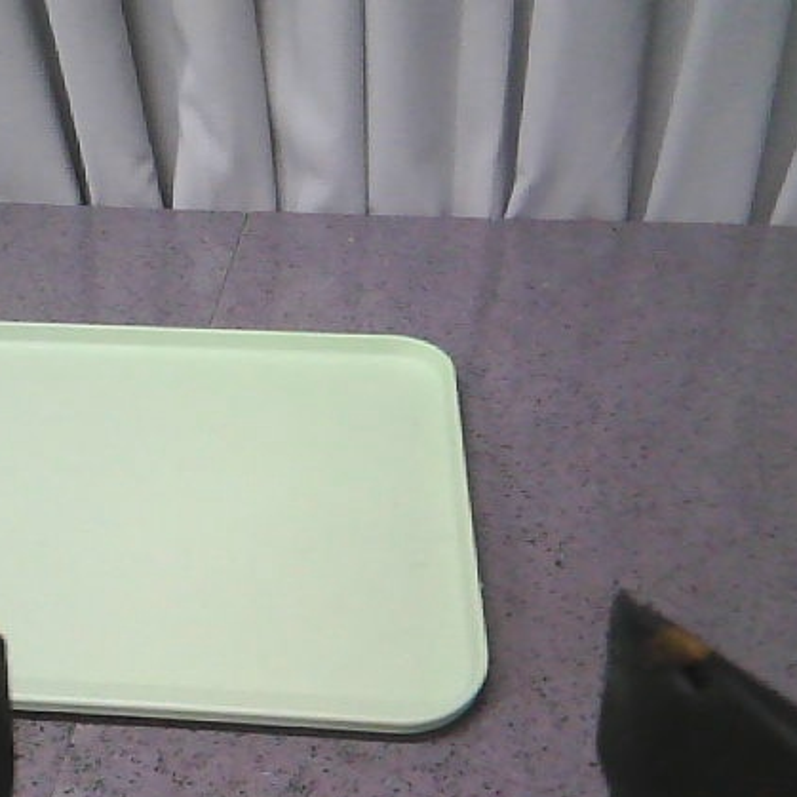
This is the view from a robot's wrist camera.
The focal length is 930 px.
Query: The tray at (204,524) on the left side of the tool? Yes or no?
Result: Yes.
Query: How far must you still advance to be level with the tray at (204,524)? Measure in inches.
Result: 11.2 inches.
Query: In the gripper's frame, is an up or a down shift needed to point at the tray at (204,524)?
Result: Down.
